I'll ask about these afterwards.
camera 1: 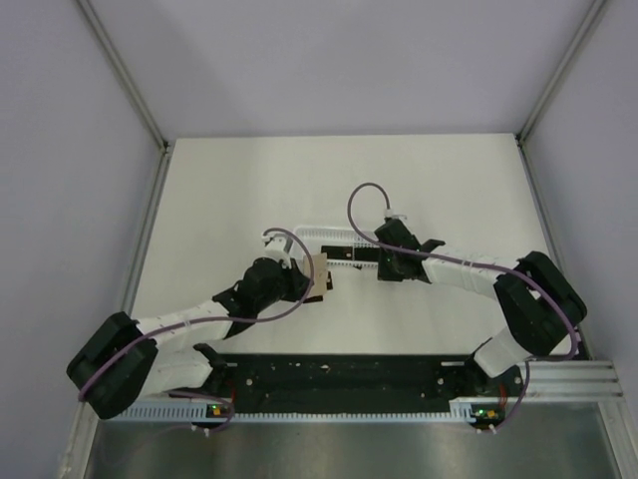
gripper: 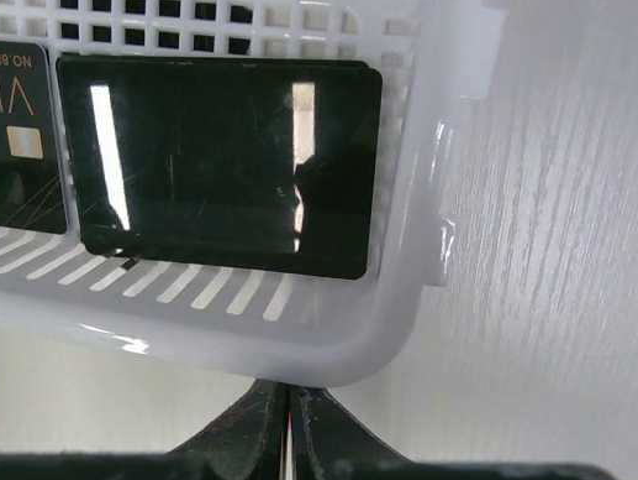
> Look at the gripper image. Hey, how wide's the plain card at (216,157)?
About 5.6cm
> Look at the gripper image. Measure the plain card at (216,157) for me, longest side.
About 8.7cm
